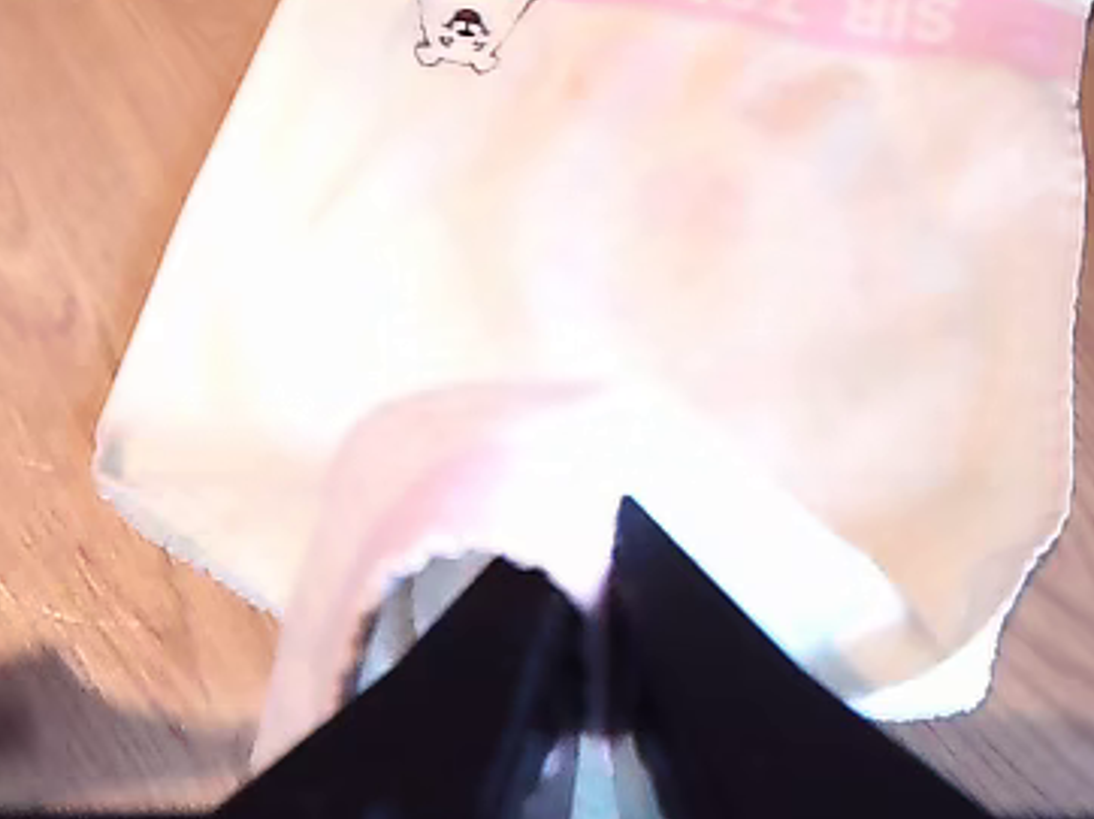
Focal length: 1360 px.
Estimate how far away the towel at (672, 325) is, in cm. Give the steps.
Real size ≈ 23.7 cm
Opposite edges: (177, 229), (1070, 403)
Size in the image = √((1070 - 177)² + (403 - 229)²) = 910 px
Distance = focal length · real size / size in the image = 1360 · 23.7 / 910 = 35.4 cm
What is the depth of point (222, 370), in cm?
34.2
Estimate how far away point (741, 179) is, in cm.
37.3
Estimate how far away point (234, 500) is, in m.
0.333
